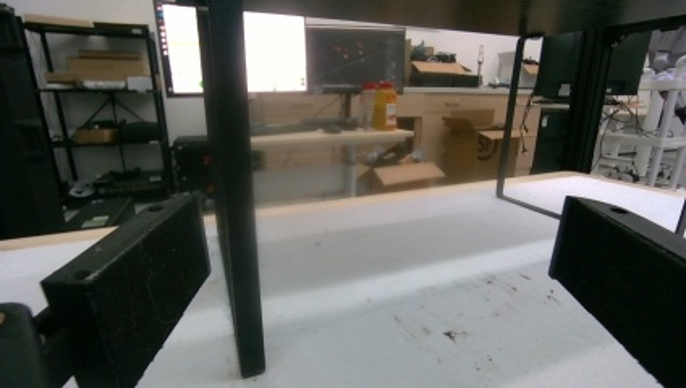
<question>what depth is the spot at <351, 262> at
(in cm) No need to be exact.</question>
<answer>Looks like 30 cm.</answer>
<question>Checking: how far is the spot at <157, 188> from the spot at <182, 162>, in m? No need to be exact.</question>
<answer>approx 0.76 m</answer>
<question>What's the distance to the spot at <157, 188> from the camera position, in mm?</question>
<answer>About 2635 mm.</answer>
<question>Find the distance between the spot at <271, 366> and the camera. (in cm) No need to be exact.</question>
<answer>It's roughly 18 cm from the lens.</answer>
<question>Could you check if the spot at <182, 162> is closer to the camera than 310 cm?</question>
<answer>Yes.</answer>
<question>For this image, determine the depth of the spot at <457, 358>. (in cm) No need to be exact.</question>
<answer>Estimated at 19 cm.</answer>
